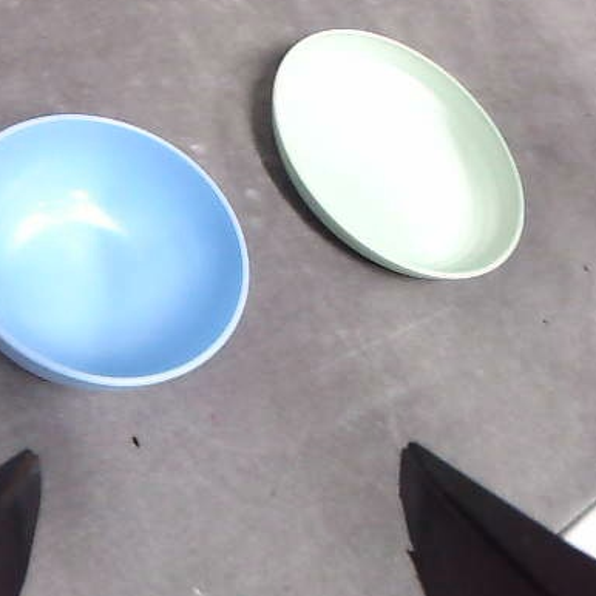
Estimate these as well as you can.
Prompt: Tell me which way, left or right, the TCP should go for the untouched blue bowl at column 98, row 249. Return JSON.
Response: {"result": "left"}

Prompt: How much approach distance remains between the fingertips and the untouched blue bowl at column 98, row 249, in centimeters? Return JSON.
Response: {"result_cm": 24.4}

